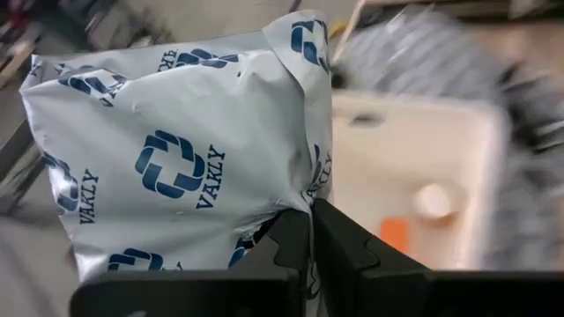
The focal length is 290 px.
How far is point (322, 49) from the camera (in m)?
0.101
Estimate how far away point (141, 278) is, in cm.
3.4
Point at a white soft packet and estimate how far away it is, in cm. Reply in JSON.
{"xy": [185, 148], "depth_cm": 9.3}
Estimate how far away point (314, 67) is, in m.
0.098
